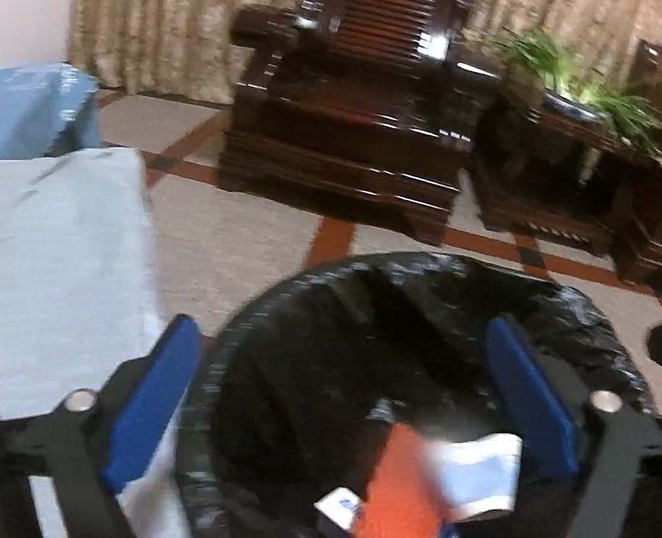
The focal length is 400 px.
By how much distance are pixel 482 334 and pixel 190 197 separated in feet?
3.795

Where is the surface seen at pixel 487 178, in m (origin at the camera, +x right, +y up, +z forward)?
(0.639, 0.360, 1.536)

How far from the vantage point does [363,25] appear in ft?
4.835

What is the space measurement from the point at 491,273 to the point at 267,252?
2.875ft

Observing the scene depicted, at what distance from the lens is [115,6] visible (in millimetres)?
1704

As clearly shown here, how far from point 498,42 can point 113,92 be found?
2122 millimetres

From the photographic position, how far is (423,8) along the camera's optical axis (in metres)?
1.407

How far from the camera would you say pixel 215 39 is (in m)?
1.817

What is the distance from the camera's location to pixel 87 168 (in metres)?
0.401

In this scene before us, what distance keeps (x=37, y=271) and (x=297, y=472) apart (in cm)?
27.6

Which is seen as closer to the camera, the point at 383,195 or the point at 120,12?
the point at 383,195

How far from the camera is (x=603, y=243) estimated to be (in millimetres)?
1440

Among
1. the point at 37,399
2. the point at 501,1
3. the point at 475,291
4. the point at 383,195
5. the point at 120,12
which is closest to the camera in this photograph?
the point at 37,399

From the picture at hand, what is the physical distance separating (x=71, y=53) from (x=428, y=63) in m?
2.154

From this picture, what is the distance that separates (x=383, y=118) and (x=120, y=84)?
1757mm

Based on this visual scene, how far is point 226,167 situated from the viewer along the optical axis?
52.01 inches

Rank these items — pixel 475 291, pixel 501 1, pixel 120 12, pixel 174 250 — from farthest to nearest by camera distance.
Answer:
pixel 120 12, pixel 501 1, pixel 174 250, pixel 475 291

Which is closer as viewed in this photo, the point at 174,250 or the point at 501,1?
the point at 174,250

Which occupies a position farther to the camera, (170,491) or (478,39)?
(478,39)

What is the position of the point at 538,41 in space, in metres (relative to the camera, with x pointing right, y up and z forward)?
(0.860, 0.915, 1.309)

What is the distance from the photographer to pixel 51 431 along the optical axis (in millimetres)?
64

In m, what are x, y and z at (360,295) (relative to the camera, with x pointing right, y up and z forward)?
(0.024, -0.022, 0.334)

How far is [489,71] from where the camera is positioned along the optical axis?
98.5 centimetres
